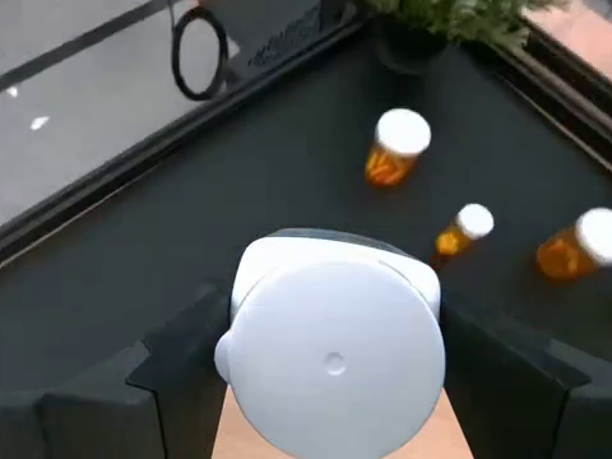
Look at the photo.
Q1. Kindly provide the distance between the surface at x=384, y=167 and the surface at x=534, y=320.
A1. 19.1cm

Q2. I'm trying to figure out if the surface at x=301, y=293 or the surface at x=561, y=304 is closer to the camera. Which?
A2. the surface at x=301, y=293

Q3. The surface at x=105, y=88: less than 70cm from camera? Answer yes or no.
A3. no

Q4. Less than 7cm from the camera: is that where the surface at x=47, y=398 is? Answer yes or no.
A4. yes

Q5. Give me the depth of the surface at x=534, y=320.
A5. 37.2cm

